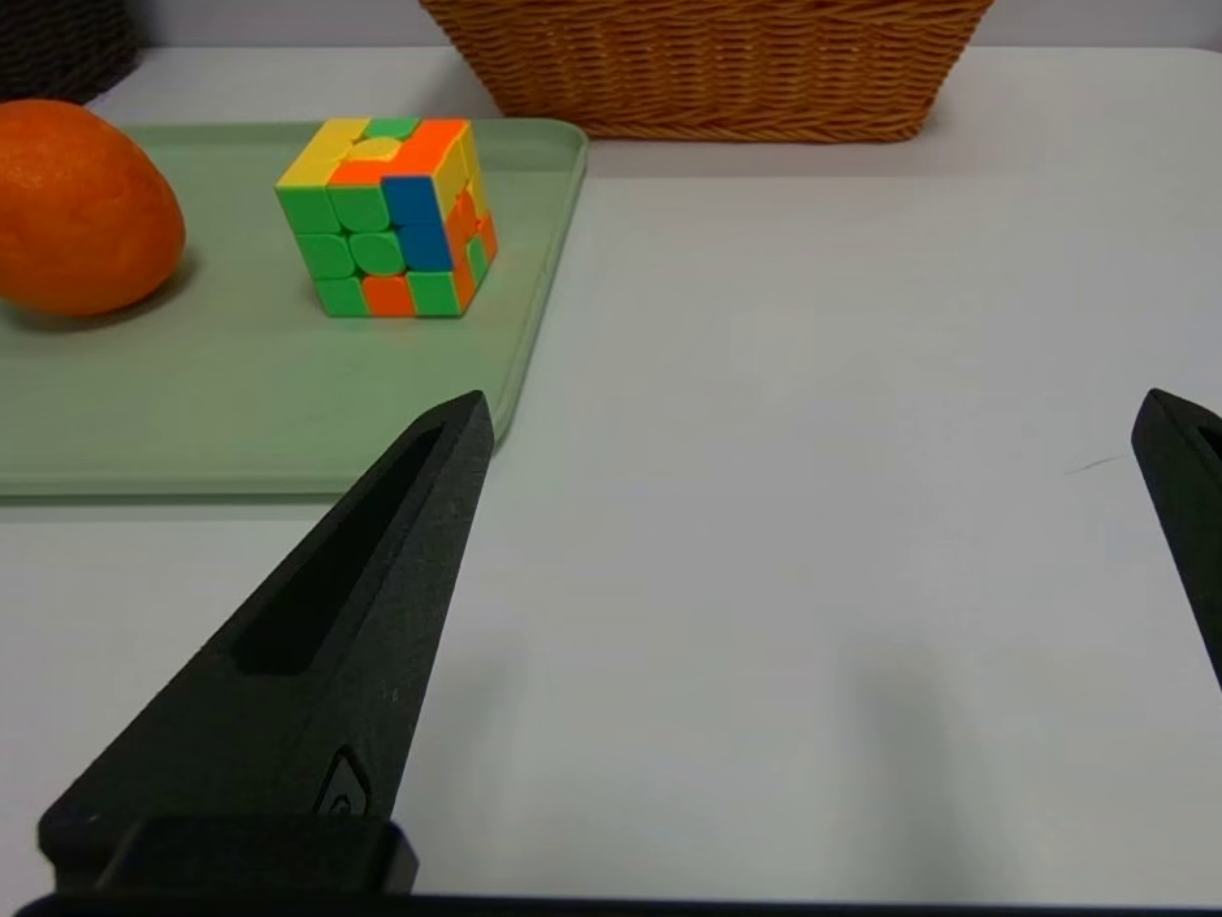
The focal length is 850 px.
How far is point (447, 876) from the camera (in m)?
0.177
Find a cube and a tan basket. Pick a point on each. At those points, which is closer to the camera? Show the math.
Cube: pixel (381, 193), depth ≈ 28.8 cm
Tan basket: pixel (658, 60), depth ≈ 41.0 cm
Depths: 28.8 < 41.0
Closer to the camera: cube
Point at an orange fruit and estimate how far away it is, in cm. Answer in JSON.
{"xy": [46, 199], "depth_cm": 28.6}
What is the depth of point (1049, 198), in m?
0.406
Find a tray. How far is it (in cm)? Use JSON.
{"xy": [219, 392], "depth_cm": 29.4}
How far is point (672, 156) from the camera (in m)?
0.439
